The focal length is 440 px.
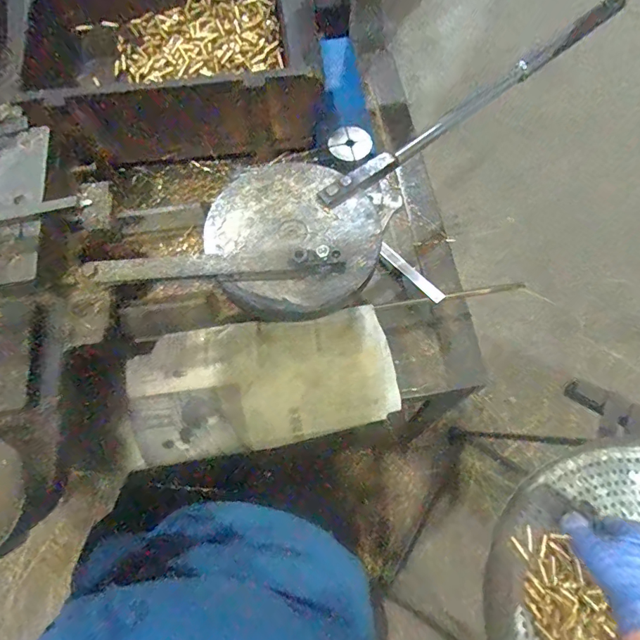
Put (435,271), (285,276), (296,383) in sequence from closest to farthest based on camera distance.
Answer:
(285,276)
(296,383)
(435,271)

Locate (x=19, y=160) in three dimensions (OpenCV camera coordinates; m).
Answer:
(-0.311, -0.165, 0.457)

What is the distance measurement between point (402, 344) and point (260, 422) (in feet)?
0.688

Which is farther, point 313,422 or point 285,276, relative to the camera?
point 313,422

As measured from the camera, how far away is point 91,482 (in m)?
0.512

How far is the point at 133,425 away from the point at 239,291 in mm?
230

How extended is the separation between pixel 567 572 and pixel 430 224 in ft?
1.540

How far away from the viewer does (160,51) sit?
0.717 m

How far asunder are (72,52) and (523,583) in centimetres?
102.8

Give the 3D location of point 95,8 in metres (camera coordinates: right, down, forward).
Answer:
(-0.353, -0.489, 0.695)

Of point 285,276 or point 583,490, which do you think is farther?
point 583,490

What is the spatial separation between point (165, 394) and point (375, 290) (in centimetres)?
30.3

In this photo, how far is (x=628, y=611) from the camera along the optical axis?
0.360m

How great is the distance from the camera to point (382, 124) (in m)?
0.743

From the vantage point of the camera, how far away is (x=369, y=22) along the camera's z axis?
76.0 centimetres

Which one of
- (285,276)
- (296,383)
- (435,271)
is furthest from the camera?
(435,271)

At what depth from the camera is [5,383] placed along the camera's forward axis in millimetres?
413

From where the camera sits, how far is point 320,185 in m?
0.502

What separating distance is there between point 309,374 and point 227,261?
167 mm

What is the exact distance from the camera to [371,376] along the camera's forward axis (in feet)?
1.747

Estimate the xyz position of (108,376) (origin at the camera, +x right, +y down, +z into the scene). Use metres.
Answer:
(-0.233, 0.062, 0.487)

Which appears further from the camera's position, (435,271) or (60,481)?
(435,271)

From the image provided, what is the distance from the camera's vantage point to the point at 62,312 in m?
0.441
